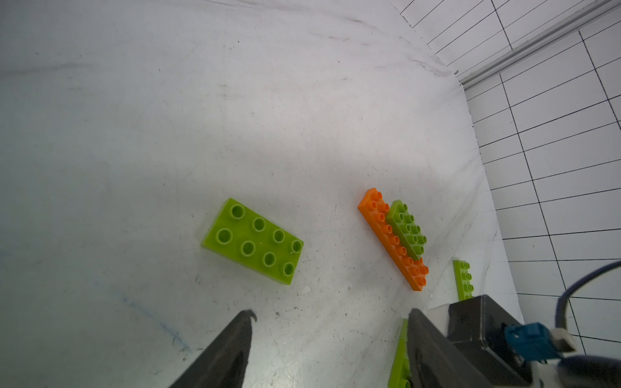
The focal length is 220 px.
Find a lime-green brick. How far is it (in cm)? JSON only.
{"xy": [407, 228], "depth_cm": 24.5}
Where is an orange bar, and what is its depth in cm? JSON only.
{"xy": [393, 242], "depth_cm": 24.2}
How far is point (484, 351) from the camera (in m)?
0.115
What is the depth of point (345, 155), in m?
0.244
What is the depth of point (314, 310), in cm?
17.2
